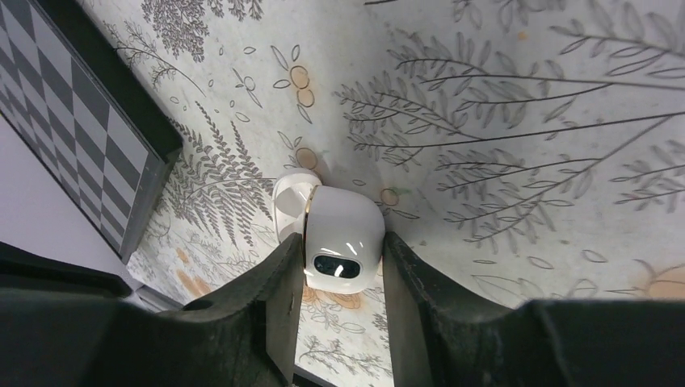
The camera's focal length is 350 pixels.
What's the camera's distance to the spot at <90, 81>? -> That's 20.6 centimetres.
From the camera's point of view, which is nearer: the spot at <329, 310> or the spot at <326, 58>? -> Pretty sure it's the spot at <326, 58>.
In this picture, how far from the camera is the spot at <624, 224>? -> The camera is 9.4 centimetres from the spot at <624, 224>.
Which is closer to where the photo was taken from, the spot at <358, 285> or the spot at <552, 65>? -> The spot at <552, 65>, by the look of it.
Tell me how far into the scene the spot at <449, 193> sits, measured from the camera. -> About 12.2 centimetres from the camera.
